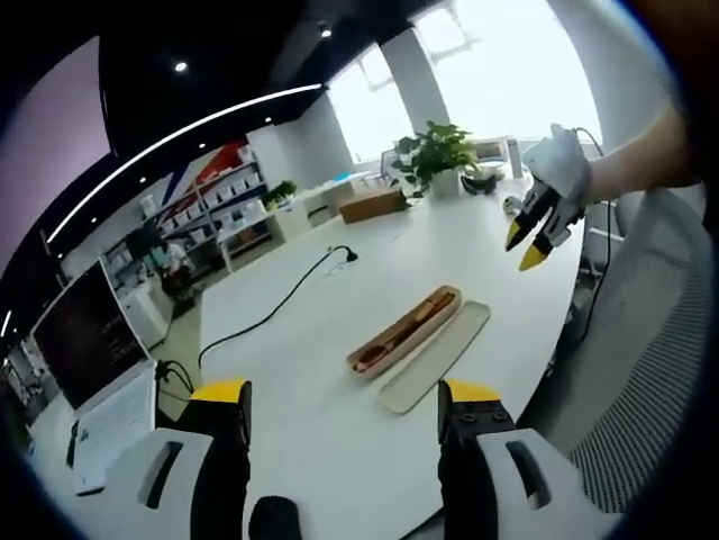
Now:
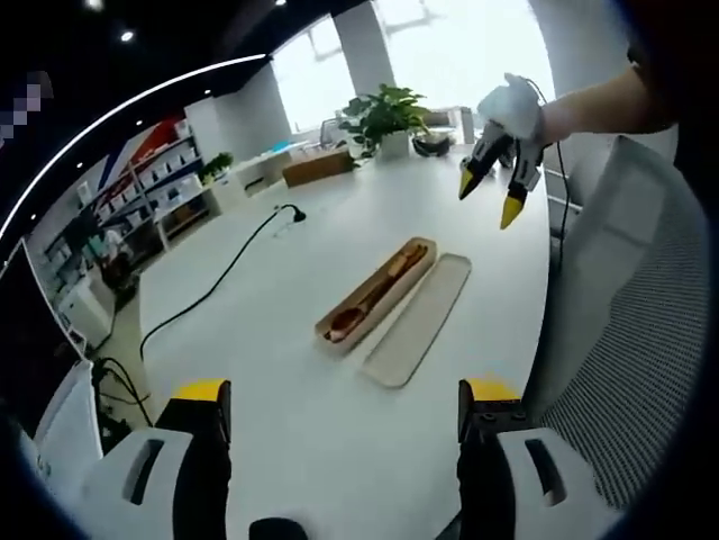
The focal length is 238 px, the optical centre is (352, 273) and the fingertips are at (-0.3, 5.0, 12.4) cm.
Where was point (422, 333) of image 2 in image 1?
[434, 370]
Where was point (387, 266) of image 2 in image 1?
[415, 311]
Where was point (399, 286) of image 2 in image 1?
[424, 329]
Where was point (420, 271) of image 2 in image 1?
[445, 317]
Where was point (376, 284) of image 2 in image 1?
[403, 326]
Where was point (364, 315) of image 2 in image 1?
[388, 352]
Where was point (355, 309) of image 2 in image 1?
[382, 347]
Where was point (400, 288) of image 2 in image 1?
[424, 331]
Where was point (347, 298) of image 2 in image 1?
[377, 337]
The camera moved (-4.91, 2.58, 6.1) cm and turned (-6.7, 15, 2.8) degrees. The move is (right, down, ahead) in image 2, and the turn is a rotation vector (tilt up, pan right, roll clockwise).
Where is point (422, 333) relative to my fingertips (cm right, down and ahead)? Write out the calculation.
Match in image 1: (434, 370)
Lens distortion: too large to triangulate
Estimated depth ≈ 27.7 cm
Right of the camera ≈ 8.7 cm
Down from the camera ≈ 7.4 cm
Offset = (right, down, depth) - fingertips = (8.7, 7.4, 27.7) - (-0.3, 5.0, 12.4) = (9.0, 2.4, 15.3) cm
Between the fingers? no
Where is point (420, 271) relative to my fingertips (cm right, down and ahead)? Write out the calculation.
Match in image 1: (445, 317)
Lens distortion: too large to triangulate
Estimated depth ≈ 35.5 cm
Right of the camera ≈ 10.5 cm
Down from the camera ≈ -0.2 cm
Offset = (right, down, depth) - fingertips = (10.5, -0.2, 35.5) - (-0.3, 5.0, 12.4) = (10.8, -5.2, 23.1) cm
Between the fingers? no
